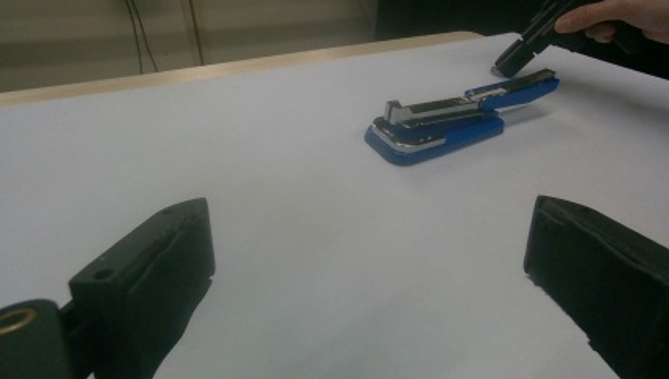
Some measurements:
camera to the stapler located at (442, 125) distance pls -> 29cm
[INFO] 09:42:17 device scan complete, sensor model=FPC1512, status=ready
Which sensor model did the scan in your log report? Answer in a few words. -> FPC1512
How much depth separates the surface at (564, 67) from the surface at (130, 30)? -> 73cm
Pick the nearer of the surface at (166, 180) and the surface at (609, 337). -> The surface at (609, 337)
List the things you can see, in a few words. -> Stapler, white tabletop, gripper fingers, hand, black tool, cables
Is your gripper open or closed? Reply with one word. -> Open
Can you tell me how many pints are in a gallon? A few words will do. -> 8 pints
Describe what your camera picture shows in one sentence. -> A blue stapler lies opened out on a white table in front of two dark gripper fingers, while a hand holds a black object at the upper right.
